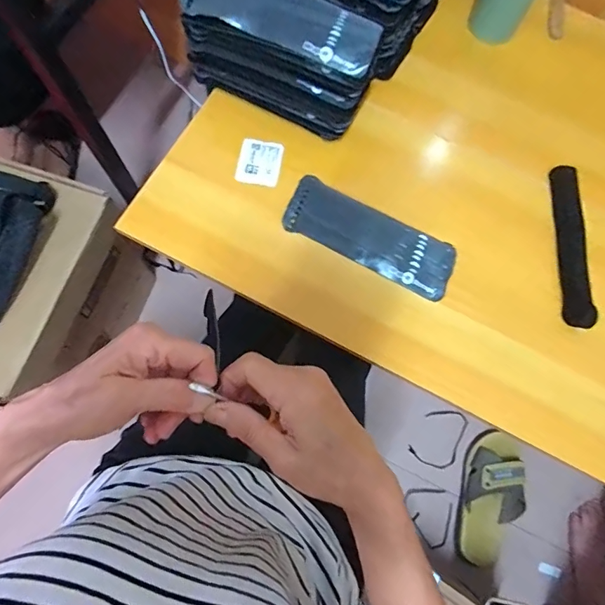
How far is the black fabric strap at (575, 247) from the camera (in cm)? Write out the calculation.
Edge pixels: (558, 166), (582, 328)
Real size across the line of sight ~ 19.0 cm
Size in pixels = sqrt((582 - 558)**2 + (328 - 166)**2) = 164 px
Focal length ~ 420 px
Depth = focal length * real size / size in pixels = 420 * 19.0 / 164 = 48.7 cm
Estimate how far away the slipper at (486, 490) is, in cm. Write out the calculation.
Edge pixels: (502, 432), (483, 567)
Real size across the line of sight ~ 27.7 cm
Size in pixels = sqrt((502 - 483)**2 + (567 - 432)**2) = 136 px
Depth = focal length * real size / size in pixels = 420 * 27.7 / 136 = 85.5 cm
